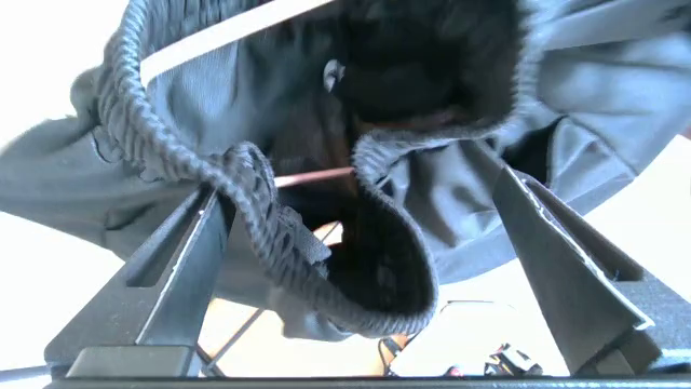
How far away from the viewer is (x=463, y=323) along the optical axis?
2.981ft

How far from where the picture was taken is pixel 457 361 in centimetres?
88.2

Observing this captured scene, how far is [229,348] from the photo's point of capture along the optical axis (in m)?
1.190

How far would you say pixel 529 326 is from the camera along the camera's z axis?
90.1 cm

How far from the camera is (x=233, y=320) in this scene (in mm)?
1224

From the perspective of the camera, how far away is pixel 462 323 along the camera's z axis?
909 millimetres

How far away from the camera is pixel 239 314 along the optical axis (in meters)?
1.225

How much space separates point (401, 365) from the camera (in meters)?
0.888
